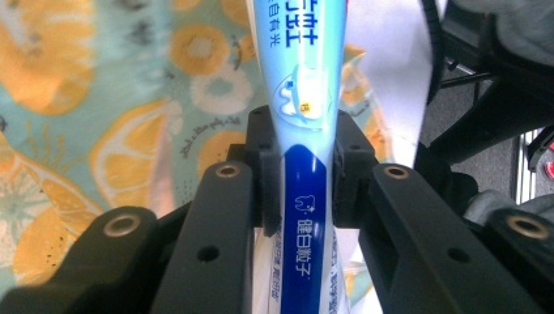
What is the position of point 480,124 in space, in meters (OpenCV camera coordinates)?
(0.268, -0.043, 0.371)

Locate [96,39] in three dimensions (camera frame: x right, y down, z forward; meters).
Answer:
(-0.128, -0.083, 0.198)

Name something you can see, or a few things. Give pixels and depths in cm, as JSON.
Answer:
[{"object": "tube", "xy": [307, 98], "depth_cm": 8.5}]

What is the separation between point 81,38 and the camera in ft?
0.641

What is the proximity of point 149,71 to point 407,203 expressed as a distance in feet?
0.648

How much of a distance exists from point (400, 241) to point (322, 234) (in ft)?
0.106

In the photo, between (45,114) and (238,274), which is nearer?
(238,274)

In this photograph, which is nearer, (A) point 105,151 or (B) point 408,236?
(B) point 408,236

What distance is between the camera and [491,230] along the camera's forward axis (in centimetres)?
6.2

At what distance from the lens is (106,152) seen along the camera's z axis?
0.180 metres

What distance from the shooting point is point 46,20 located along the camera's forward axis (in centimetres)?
18.9

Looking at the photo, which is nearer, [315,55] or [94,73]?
[315,55]

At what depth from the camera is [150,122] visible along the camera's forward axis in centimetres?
19.3

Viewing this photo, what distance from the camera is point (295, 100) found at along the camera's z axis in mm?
86

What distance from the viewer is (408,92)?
0.266 metres

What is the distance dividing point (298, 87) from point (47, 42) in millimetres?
198

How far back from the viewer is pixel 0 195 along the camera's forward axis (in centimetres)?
16.1

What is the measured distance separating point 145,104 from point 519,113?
0.381 meters
